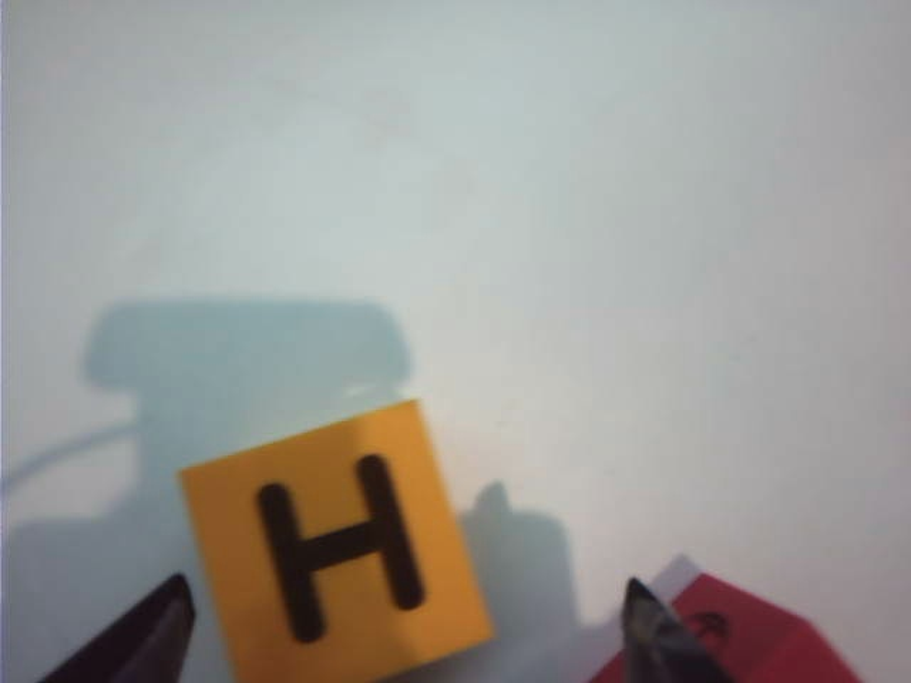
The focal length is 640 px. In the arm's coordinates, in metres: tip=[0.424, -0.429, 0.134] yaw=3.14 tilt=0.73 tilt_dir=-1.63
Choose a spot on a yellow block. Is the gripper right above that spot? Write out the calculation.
Yellow block: pixel (367, 632)
Where the gripper would land: (410, 571)
Gap right in the image ≈ -0.008 m
Gap up in the image ≈ -0.012 m
Image right, in the arm's axes = (cos(yaw), sin(yaw)) = (cos(3.14), sin(3.14)) = (-1.000, 0.002)
Image up, in the arm's axes = (-sin(yaw), cos(yaw)) = (-0.002, -1.000)
Move = gap right · image right + gap up · image up = -0.008 · (-1.000, 0.002) + (-0.012) · (-0.002, -1.000) = (0.008, 0.012) m
Target = tip + move = (0.424, -0.429) + (0.008, 0.012) = (0.432, -0.417) m
Length of the move = √(0.008² + 0.012²) = 0.014 m
Lined up (within 0.02 m)? 0.014 < 0.02, so yes
